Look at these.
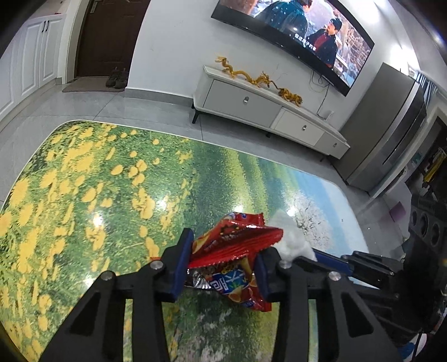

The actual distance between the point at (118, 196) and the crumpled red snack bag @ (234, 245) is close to 12.0 cm.
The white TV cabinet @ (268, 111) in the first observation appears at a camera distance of 121.2 cm.
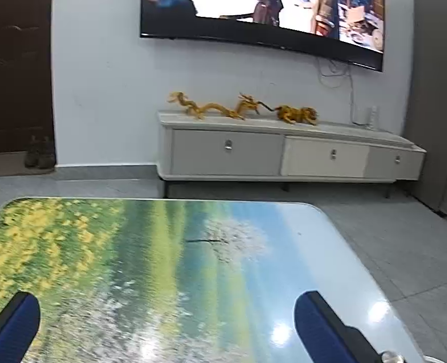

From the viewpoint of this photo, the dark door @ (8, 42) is 178.3 cm away.
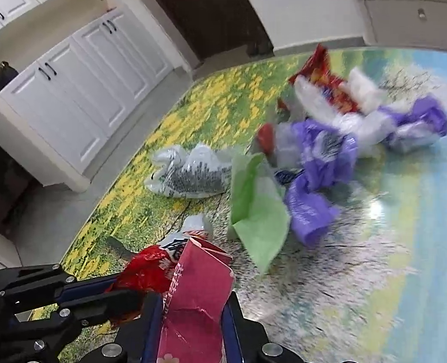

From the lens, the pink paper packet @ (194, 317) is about 10.9 cm away.
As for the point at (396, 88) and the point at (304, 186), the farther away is the point at (396, 88).
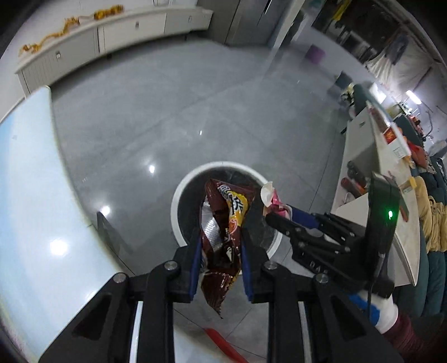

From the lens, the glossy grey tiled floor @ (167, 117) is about 74.0 cm away.
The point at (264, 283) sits 6.9 cm from the camera.
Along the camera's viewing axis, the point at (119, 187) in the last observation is 55.3 cm out.
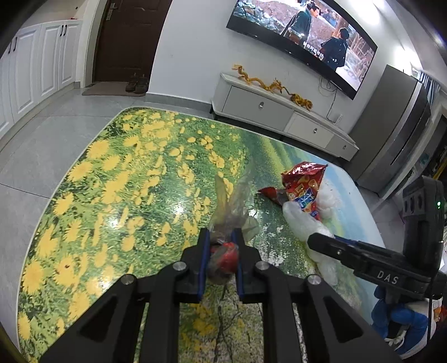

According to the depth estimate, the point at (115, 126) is 21.9 cm from the camera.
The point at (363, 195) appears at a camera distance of 160.8 cm.
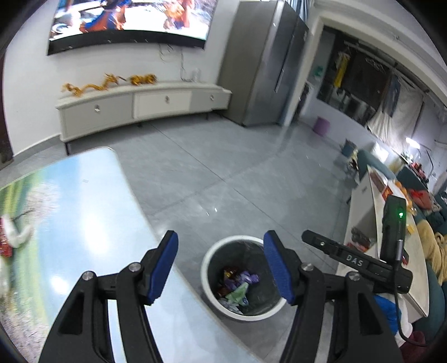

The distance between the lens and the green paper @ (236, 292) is 47.7 cm.
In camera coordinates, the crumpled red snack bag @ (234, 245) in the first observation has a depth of 9.2 cm.
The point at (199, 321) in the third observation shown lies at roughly 11.0 cm from the camera.
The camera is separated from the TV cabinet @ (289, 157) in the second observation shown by 166.7 cm.
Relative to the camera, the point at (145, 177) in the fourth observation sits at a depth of 59.6 cm.
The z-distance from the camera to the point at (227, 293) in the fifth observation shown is 12.1 cm.
